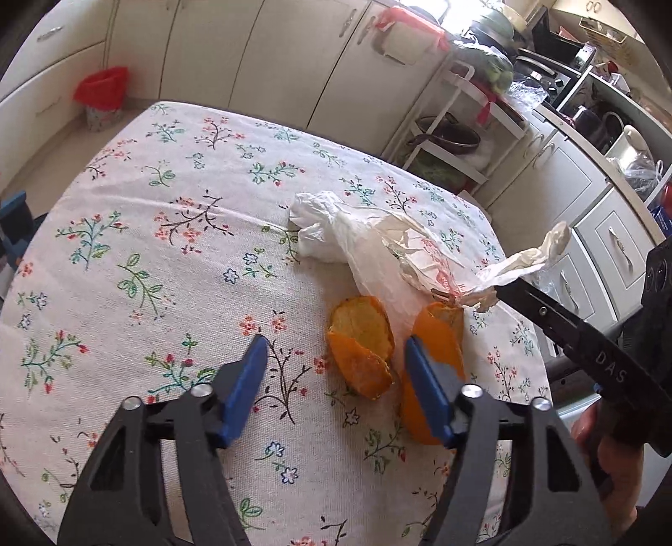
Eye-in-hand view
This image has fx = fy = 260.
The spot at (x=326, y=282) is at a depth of 16.8 centimetres.
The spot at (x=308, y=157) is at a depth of 24.1 centimetres.
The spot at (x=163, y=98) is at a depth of 78.2 centimetres.
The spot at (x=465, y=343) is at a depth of 18.9 centimetres.
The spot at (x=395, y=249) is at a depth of 16.9 centimetres.
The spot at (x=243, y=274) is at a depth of 14.6 centimetres.
